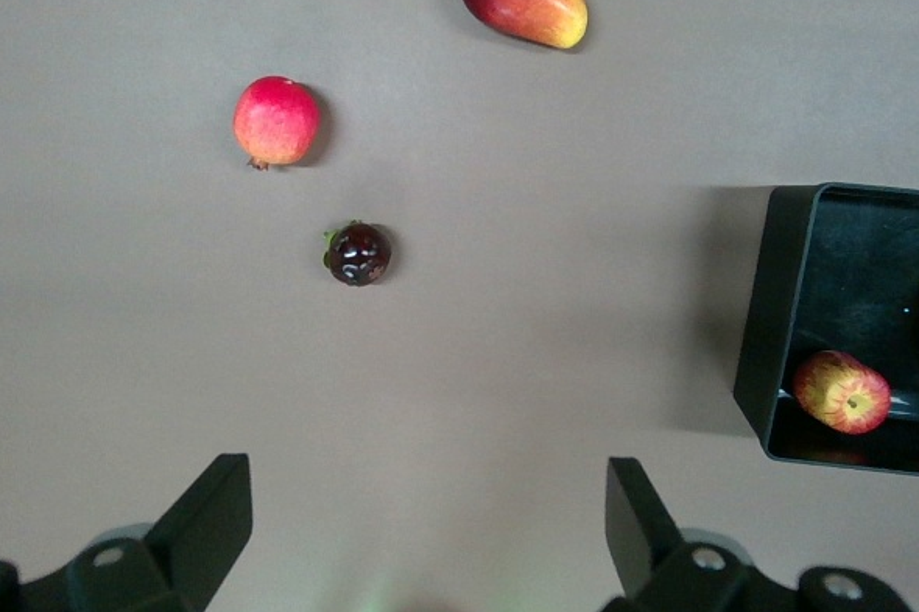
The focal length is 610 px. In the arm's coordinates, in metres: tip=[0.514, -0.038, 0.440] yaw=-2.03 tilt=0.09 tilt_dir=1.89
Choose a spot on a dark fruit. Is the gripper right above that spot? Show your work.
Dark fruit: at (359, 254)
Spot straight below the gripper: (486, 253)
Error right in the image ≈ -0.116 m
Error up in the image ≈ 0.009 m
Image right, in the arm's axes = (cos(yaw), sin(yaw)) = (cos(-2.03), sin(-2.03)) = (-0.443, -0.896)
Image up, in the arm's axes = (-sin(yaw), cos(yaw)) = (0.896, -0.443)
Move = error right * image right + error up * image up = -0.116 * (-0.443, -0.896) + 0.009 * (0.896, -0.443) = (0.059, 0.100) m
Target = tip + move = (0.514, -0.038) + (0.059, 0.100) = (0.573, 0.062) m
Distance to move = sqrt(0.059^2 + 0.100^2) = 0.116 m
Lined up (within 0.02 m)? 0.116 >= 0.02, so no
